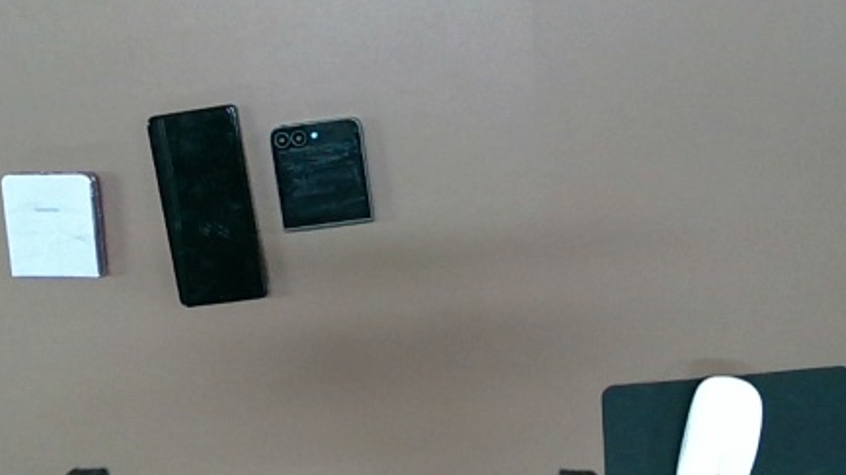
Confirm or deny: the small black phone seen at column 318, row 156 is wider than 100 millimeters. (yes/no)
No.

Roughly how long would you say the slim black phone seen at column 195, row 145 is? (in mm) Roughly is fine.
155 millimeters.

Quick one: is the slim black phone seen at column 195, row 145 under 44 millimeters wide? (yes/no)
No.

